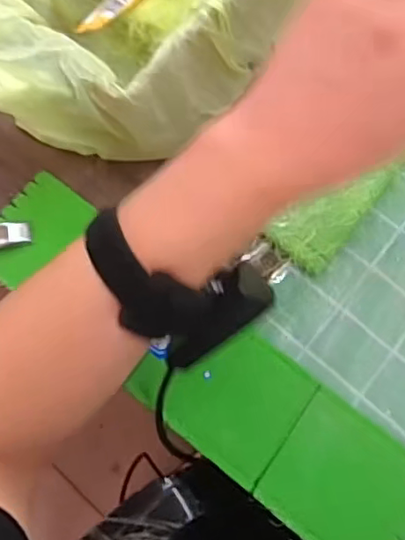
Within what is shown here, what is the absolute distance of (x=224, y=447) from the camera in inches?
15.55

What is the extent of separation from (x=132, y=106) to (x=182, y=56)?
47mm

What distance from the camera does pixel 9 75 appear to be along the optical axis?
14.44 inches

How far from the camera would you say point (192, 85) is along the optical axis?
1.290ft

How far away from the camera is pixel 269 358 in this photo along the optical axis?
0.401 m

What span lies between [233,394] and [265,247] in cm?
10.3

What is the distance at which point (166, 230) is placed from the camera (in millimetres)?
289

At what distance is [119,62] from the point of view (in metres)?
0.390

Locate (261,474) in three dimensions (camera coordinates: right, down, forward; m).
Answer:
(0.039, 0.126, 0.387)

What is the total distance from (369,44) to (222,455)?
27.0cm

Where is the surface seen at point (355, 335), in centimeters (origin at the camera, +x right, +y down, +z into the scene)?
(10.8, 4.4, 41.1)

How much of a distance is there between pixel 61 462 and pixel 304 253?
790mm

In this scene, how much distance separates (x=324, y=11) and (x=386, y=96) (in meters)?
0.054

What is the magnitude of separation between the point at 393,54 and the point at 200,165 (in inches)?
4.11

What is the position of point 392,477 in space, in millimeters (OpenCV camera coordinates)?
(120, 127, 378)

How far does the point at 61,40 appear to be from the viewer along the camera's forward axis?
1.245 feet

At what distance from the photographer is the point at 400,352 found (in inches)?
15.97

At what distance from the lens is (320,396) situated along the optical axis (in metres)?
0.391
